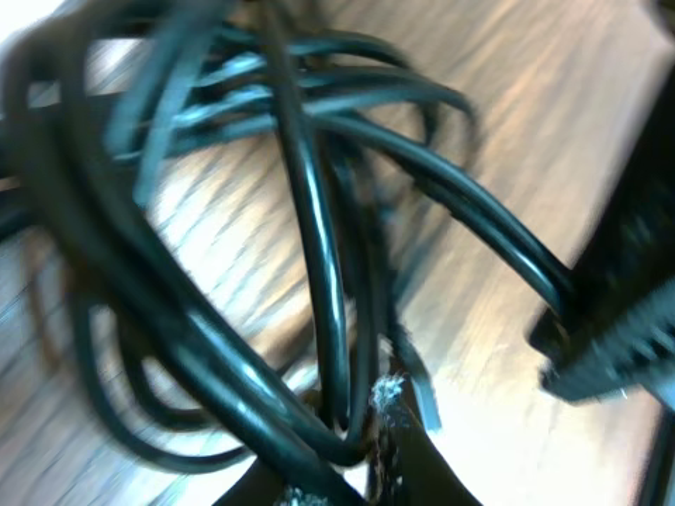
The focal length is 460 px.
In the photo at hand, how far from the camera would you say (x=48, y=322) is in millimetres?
103

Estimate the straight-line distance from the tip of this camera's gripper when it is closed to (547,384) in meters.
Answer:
0.06

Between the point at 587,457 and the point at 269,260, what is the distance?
271 millimetres

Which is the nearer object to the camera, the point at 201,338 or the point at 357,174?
the point at 201,338

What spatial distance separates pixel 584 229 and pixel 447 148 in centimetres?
13.9

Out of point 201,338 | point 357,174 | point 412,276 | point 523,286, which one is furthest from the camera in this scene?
point 523,286

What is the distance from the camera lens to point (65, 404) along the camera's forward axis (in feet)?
0.35

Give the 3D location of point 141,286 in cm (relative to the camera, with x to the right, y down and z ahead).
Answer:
(-2.8, 0.5, 6.7)

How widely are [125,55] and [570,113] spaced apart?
24.2cm

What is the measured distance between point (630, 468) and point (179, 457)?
36.3cm

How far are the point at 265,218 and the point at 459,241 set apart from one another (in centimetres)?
9.5

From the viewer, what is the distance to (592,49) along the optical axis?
277mm

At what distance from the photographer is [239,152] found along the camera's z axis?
0.13 meters

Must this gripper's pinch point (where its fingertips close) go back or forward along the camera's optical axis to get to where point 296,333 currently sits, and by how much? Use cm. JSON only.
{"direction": "forward", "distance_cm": 4.9}

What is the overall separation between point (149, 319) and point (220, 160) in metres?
0.07

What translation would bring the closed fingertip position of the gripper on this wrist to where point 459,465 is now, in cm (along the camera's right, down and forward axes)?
(5.0, 6.1, 10.4)

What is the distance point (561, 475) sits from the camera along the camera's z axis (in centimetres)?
26.5

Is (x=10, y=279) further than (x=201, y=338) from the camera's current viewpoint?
Yes

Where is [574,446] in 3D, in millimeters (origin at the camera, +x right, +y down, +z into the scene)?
(147, 120, 275)

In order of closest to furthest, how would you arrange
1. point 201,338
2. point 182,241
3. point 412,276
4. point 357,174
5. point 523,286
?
1. point 201,338
2. point 182,241
3. point 357,174
4. point 412,276
5. point 523,286

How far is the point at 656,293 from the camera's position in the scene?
91 mm

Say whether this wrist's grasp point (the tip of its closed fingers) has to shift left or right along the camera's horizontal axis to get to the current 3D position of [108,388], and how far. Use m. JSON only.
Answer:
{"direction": "left", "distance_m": 0.058}

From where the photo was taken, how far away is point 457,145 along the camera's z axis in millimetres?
193

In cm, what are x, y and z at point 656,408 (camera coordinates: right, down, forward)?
(27.2, 13.3, 37.4)

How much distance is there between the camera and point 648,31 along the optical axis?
33.9 centimetres

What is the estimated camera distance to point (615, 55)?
0.30 meters

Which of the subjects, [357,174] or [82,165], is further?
[357,174]
